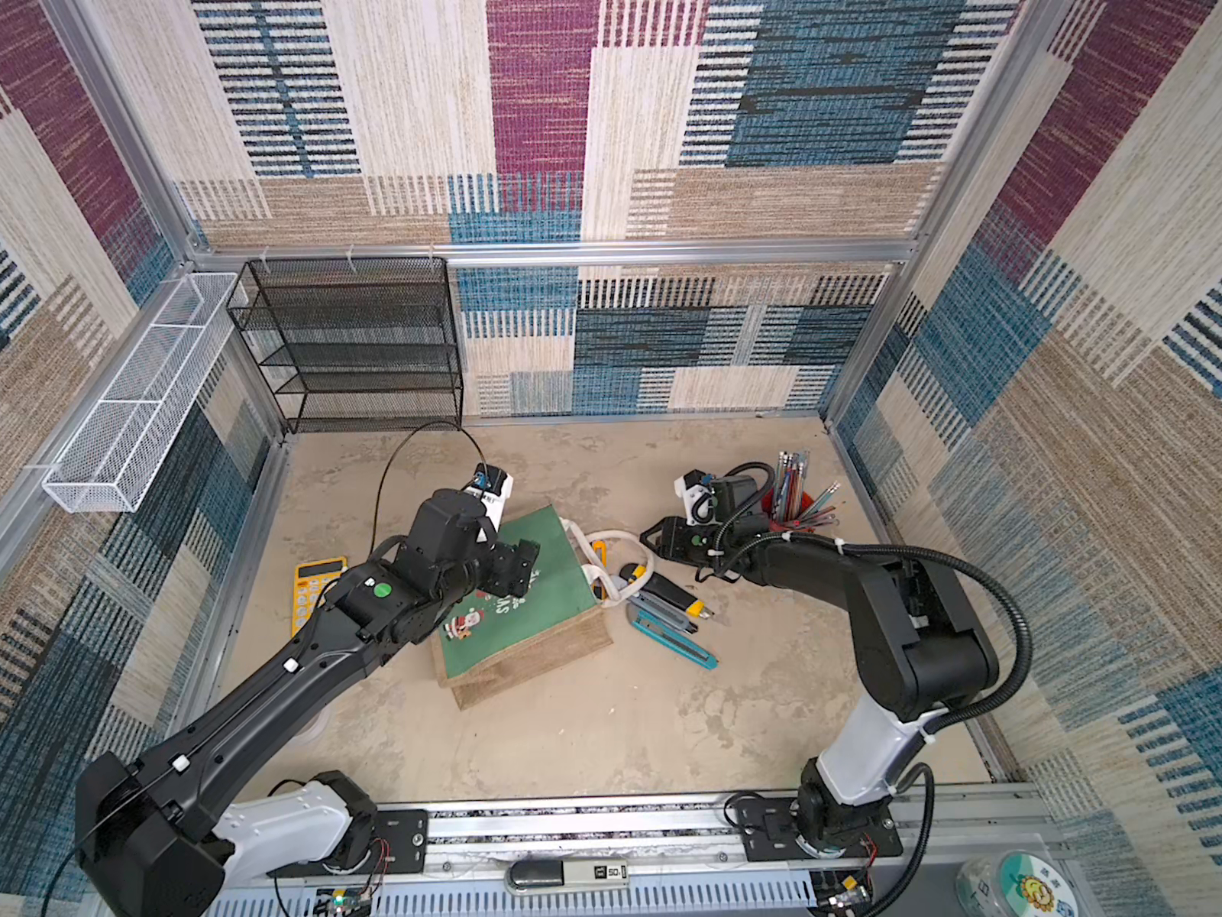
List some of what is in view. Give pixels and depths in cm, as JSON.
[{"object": "white wire mesh tray", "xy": [202, 308], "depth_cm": 93.7}, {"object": "black wire mesh shelf", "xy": [338, 343], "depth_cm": 111.4}]
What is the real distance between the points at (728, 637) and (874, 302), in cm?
67.2
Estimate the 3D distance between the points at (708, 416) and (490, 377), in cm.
47.7
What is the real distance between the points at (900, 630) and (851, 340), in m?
0.805
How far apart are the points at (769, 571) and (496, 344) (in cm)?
67.3
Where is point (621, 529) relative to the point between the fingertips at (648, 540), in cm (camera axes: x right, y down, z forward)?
-3.6, -1.2, 7.0
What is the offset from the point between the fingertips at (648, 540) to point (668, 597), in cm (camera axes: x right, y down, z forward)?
2.8, 9.1, -2.3
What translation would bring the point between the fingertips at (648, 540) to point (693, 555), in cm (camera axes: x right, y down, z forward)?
4.6, 1.0, -10.9
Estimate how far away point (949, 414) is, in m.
0.924
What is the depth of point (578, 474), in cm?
114.7
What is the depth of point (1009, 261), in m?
0.798
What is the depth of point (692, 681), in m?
0.884
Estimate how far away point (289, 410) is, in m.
1.239
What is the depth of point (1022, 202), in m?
0.773
